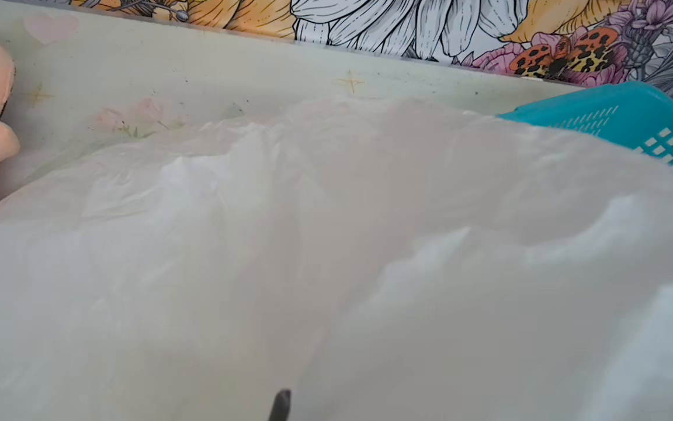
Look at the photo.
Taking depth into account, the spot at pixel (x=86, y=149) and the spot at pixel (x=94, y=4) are 216 mm apart.
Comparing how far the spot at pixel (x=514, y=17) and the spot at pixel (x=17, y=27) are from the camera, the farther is the spot at pixel (x=514, y=17).
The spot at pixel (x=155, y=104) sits 375 mm from the camera.
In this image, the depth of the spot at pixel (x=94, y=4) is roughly 433 mm.
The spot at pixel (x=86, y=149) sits 329 mm from the camera.
